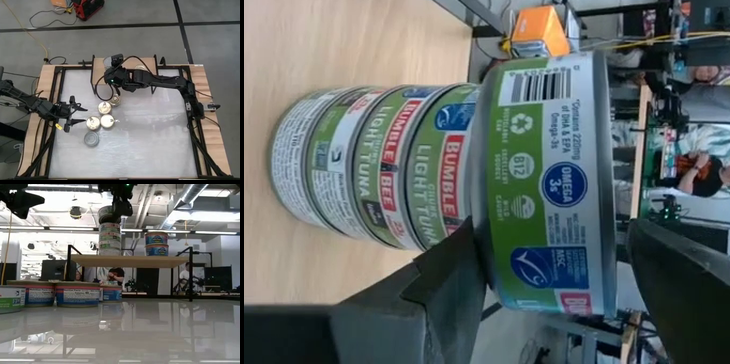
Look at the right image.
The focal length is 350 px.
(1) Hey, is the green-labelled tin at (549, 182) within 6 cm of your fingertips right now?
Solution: yes
